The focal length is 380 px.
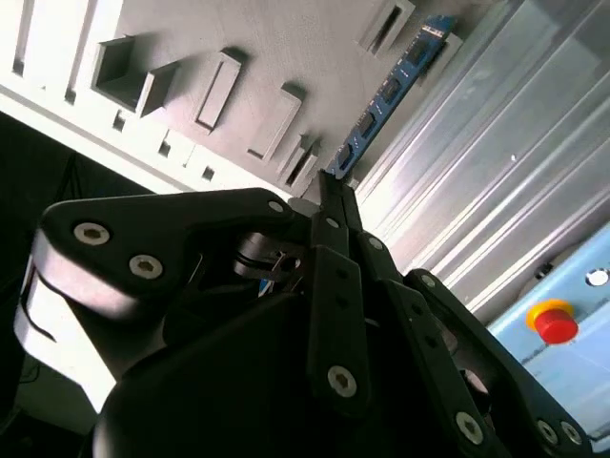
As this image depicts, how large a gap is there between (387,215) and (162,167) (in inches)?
7.70

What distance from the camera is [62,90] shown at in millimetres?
290

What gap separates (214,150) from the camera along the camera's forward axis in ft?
0.984

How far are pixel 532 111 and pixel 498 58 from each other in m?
0.048

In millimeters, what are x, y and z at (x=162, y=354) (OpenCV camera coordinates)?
(-24, 22, 65)

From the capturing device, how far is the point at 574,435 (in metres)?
0.088

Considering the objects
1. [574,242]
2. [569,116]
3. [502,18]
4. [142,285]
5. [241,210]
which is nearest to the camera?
[142,285]

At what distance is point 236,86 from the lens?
27.2 centimetres

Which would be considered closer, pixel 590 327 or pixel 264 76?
pixel 264 76

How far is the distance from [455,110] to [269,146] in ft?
0.456

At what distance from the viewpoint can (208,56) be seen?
0.864ft

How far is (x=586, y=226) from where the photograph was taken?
0.314 metres

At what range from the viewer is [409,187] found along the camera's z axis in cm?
30.9

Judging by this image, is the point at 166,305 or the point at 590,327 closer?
the point at 166,305

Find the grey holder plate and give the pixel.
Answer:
(287, 39)

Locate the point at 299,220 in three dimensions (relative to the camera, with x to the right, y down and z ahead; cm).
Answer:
(-0.1, -0.2, 12.6)

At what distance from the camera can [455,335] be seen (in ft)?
0.361

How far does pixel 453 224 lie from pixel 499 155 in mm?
68
